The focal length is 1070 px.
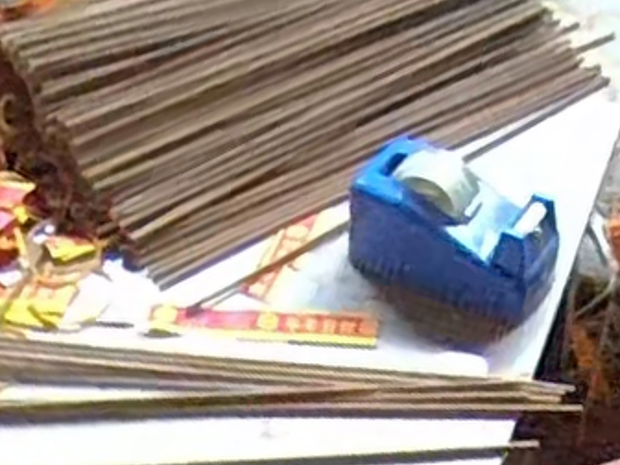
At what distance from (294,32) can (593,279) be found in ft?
1.763

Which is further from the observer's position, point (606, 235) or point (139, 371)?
point (606, 235)

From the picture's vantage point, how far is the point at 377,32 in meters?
0.652

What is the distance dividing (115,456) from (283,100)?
244 millimetres

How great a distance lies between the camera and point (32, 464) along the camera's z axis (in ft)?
1.513

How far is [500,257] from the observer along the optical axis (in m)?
0.498

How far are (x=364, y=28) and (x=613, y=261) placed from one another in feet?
1.846

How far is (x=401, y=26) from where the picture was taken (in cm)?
65.5

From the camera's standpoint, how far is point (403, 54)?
648 millimetres

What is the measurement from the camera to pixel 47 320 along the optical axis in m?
0.528

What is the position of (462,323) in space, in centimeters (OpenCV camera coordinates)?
(7.3, 4.4, 51.0)

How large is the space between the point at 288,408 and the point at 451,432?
0.073m

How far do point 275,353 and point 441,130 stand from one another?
0.647ft

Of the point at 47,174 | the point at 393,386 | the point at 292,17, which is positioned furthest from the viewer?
the point at 292,17

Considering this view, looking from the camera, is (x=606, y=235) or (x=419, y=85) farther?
(x=606, y=235)

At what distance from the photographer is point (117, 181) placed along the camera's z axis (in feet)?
1.880

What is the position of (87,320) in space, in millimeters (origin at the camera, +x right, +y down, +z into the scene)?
(-109, 43, 529)

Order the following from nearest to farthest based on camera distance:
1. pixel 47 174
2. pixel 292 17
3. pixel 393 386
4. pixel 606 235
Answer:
pixel 393 386 < pixel 47 174 < pixel 292 17 < pixel 606 235

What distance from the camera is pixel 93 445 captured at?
0.467 meters

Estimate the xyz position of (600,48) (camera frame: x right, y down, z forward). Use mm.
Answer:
(189, -120, 687)

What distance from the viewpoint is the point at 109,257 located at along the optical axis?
0.553 m

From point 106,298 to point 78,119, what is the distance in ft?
0.351

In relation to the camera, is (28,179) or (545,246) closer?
(545,246)
